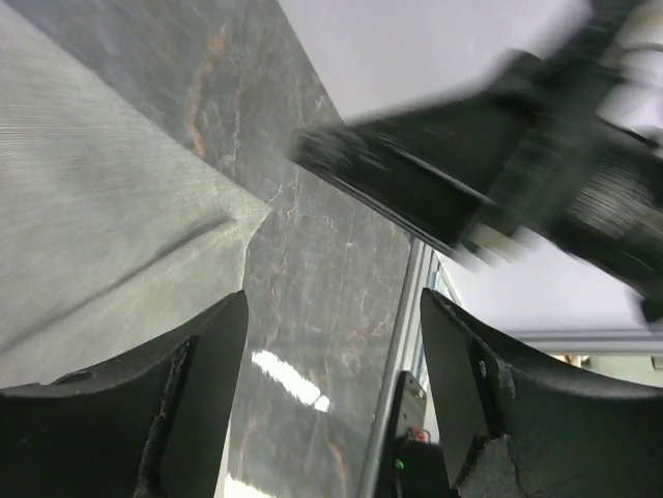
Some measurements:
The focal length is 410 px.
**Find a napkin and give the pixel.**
(93, 228)

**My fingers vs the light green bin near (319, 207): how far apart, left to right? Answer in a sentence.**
I can't spot any light green bin.

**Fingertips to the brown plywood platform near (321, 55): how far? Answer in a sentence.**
I'd need a view that shows the brown plywood platform, and this one doesn't.

